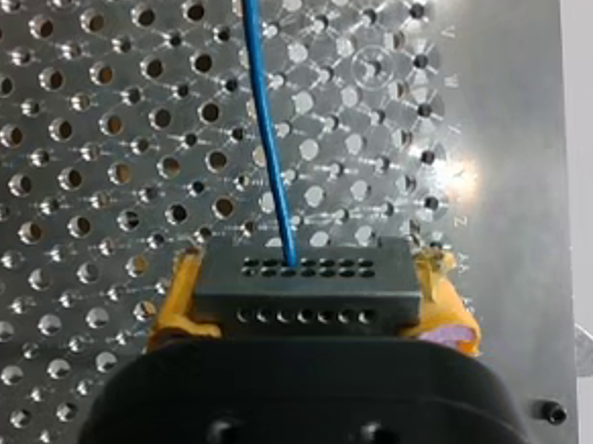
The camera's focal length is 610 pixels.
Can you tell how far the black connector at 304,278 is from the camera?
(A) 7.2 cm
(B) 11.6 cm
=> (B) 11.6 cm
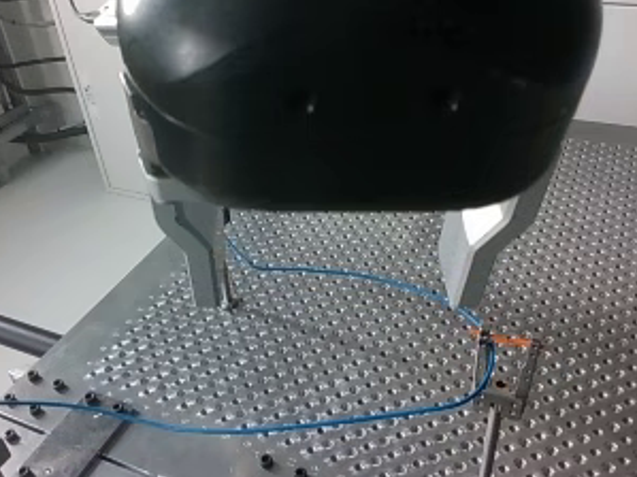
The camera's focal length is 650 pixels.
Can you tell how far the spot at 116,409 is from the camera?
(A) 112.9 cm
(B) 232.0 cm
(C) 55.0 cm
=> (C) 55.0 cm
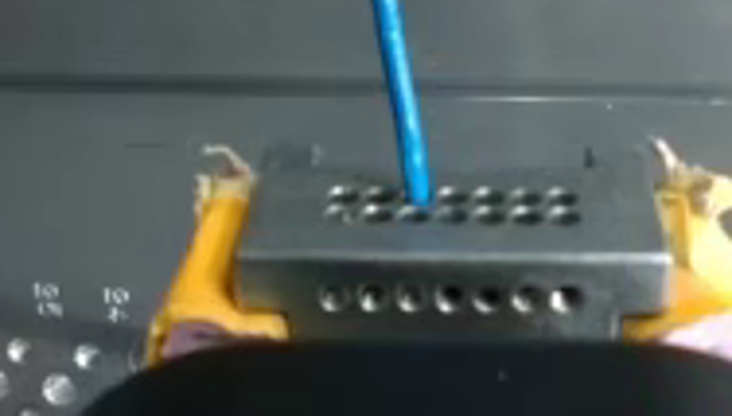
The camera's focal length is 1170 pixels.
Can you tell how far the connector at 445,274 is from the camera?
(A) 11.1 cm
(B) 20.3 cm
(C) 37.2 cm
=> (A) 11.1 cm
